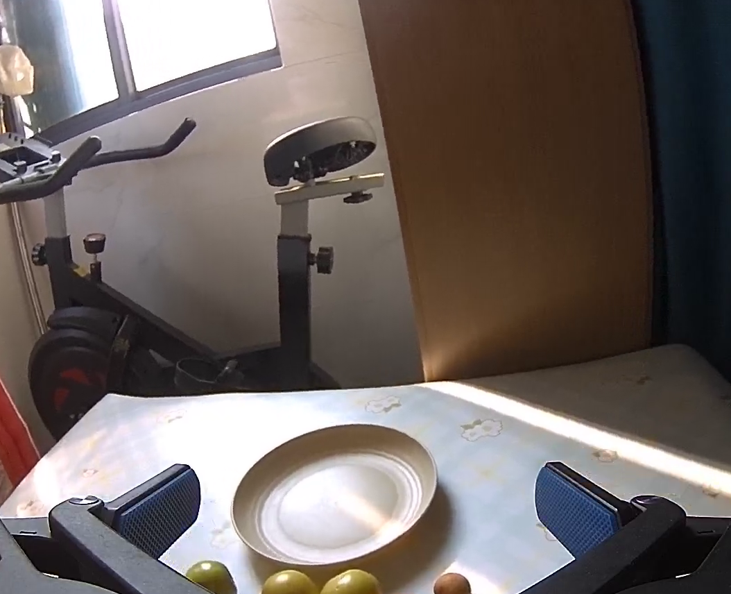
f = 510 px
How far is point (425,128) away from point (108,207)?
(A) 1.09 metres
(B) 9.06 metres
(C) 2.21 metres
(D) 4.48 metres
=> (A) 1.09 metres
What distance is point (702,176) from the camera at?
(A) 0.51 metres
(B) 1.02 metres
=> (A) 0.51 metres
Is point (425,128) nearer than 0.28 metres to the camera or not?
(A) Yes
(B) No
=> (B) No
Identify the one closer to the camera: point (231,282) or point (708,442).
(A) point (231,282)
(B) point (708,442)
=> (B) point (708,442)
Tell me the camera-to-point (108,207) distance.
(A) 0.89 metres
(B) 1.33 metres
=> (B) 1.33 metres
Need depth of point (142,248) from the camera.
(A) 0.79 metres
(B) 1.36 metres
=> (B) 1.36 metres
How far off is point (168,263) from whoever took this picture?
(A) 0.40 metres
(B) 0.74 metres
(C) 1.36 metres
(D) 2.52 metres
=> (C) 1.36 metres
